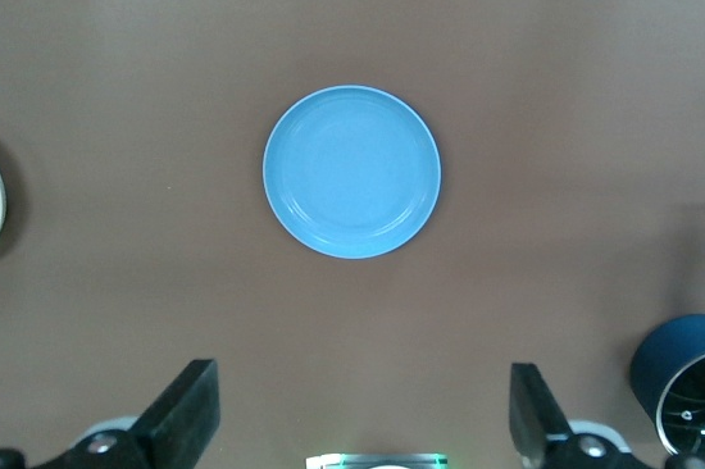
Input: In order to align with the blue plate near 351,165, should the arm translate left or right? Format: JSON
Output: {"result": "left"}
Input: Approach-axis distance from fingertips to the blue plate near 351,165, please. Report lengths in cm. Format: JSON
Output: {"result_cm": 41.4}
